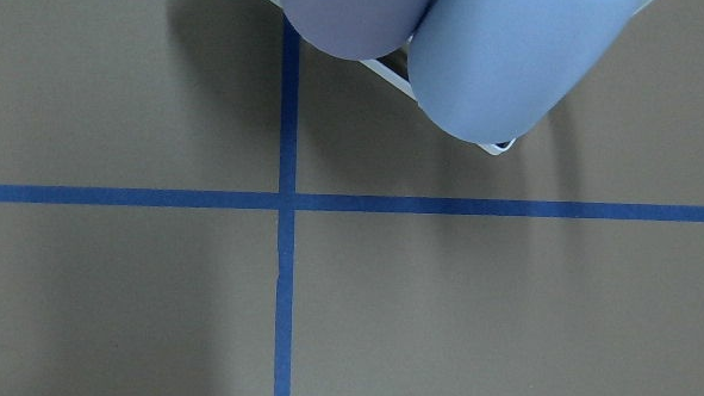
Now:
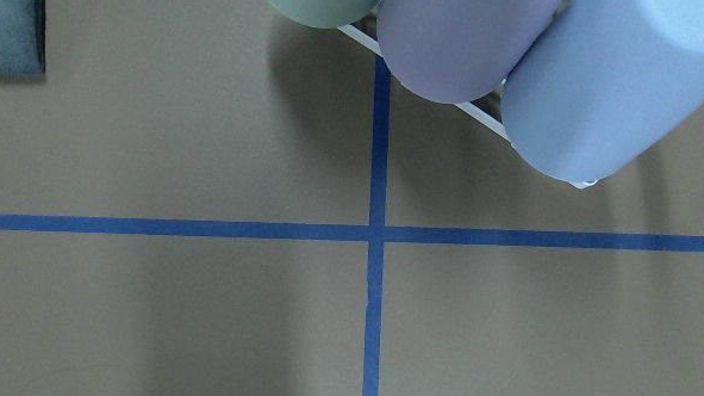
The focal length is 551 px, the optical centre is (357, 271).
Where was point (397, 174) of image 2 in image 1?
[307, 139]
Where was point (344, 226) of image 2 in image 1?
[252, 193]
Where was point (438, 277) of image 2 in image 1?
[352, 246]
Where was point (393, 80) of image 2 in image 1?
[299, 35]
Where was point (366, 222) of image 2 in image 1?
[275, 189]
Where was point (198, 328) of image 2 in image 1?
[94, 304]
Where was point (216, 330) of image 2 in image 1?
[114, 306]
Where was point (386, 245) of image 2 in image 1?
[297, 213]
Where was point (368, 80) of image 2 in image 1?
[276, 38]
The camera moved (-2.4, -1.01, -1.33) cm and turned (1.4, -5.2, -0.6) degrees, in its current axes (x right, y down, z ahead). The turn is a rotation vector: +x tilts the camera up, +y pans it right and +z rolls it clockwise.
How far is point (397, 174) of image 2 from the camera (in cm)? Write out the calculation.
Match in image 1: (307, 139)
Lens distortion: small
Without the rotation = (307, 139) rotated by (-1.4, 5.2, 0.6) degrees = (359, 153)
Parallax in x = 359 - 397 = -38 px
Pixels from centre = 359 - 357 = 2 px
Depth = (focal length * move right - pixels from centre * move ahead) / parallax = (551 * (-2.4) - 2 * (-1.33)) / (-38) = (-1322.4 - (-2.66)) / (-38) = -1319.74 / (-38) = 34.7 cm
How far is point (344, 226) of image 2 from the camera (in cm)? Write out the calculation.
Match in image 1: (252, 193)
Lens distortion: small
Without the rotation = (252, 193) rotated by (-1.4, 5.2, 0.6) degrees = (304, 207)
Parallax in x = 304 - 344 = -40 px
Pixels from centre = 304 - 357 = -53 px
Depth = (focal length * move right - pixels from centre * move ahead) / parallax = (551 * (-2.4) - (-53) * (-1.33)) / (-40) = (-1322.4 - 70.49) / (-40) = -1392.89 / (-40) = 34.8 cm
